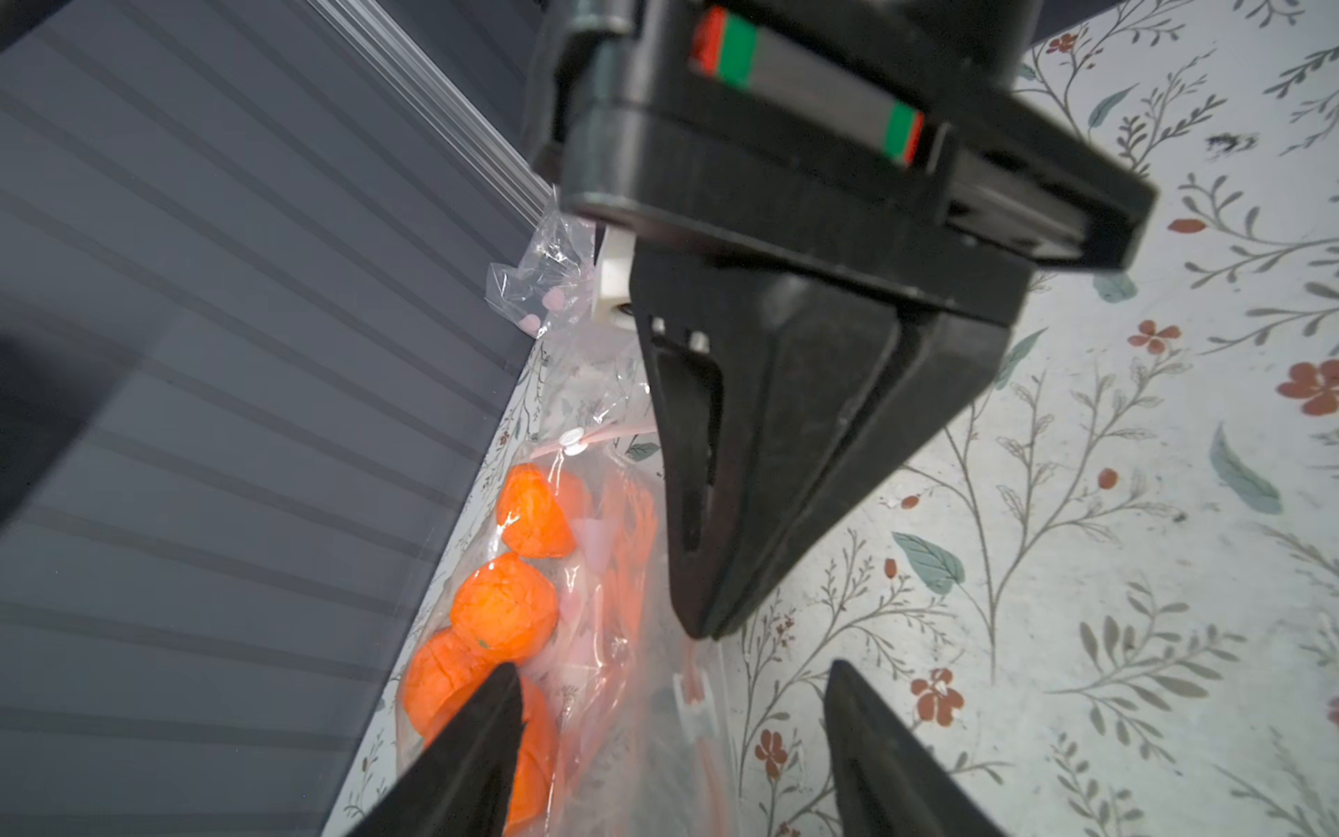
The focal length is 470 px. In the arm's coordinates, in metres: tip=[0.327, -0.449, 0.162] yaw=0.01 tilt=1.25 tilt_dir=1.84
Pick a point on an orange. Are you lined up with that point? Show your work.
Orange: pixel (504, 608)
Going straight down, the gripper lands at: (894, 756)
Error right in the picture ≈ -0.200 m
Error up in the picture ≈ 0.081 m
Picture right, in the arm's axes = (cos(yaw), sin(yaw)) = (cos(0.01), sin(0.01)) = (1.000, 0.010)
Picture up, in the arm's axes = (-sin(yaw), cos(yaw)) = (-0.010, 1.000)
Move = error right × picture right + error up × picture up = -0.200 × (1.000, 0.010) + 0.081 × (-0.010, 1.000) = (-0.201, 0.079) m
Target = tip + move = (0.327, -0.449) + (-0.201, 0.079) = (0.126, -0.370) m
Distance to move = √((-0.201)² + 0.079²) = 0.216 m
Lined up (within 0.02 m)? 0.216 ≥ 0.02, so no
